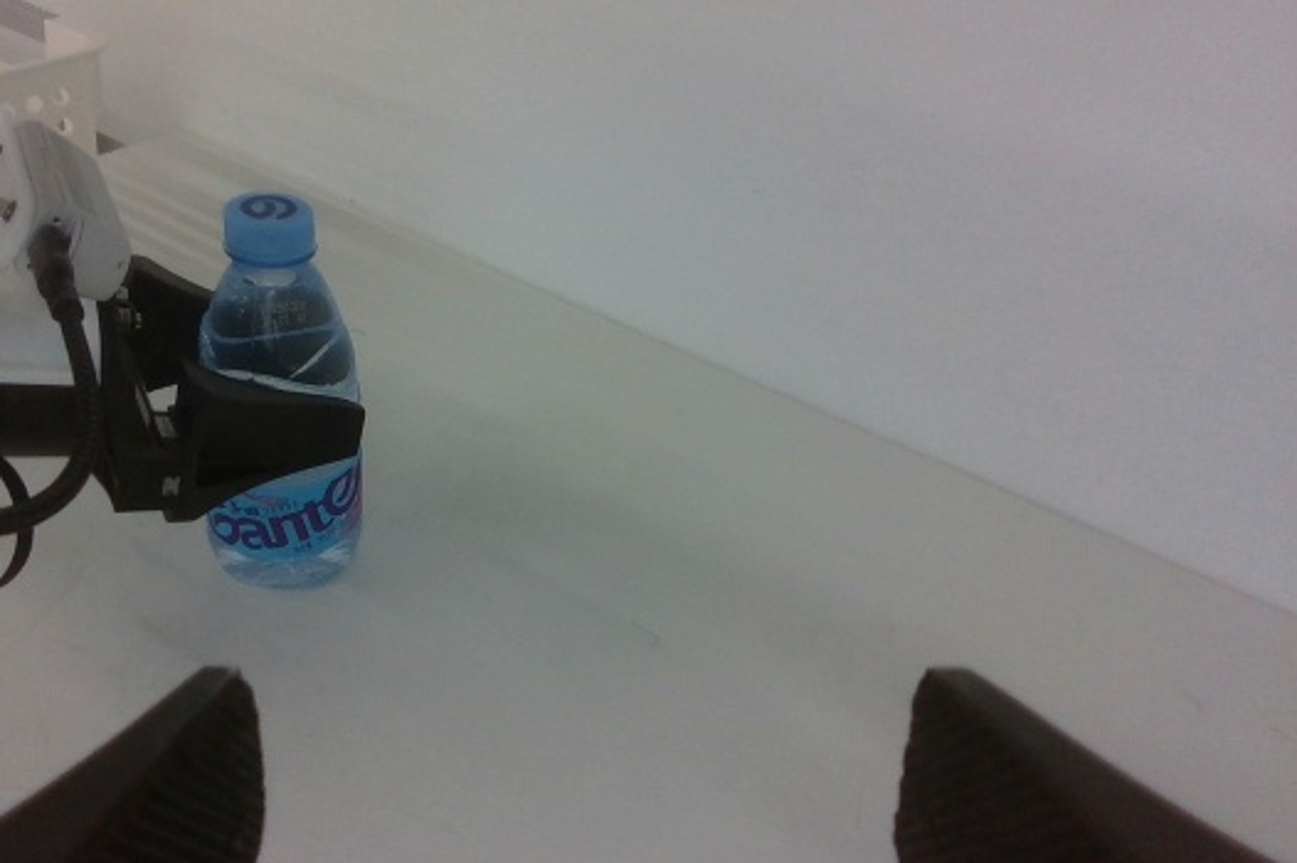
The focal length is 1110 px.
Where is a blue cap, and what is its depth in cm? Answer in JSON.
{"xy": [270, 223], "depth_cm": 38.0}
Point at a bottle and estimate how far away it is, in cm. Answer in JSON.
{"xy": [274, 334], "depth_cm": 39.9}
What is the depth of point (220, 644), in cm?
45.2
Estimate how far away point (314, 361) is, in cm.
40.8
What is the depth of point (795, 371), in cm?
64.1
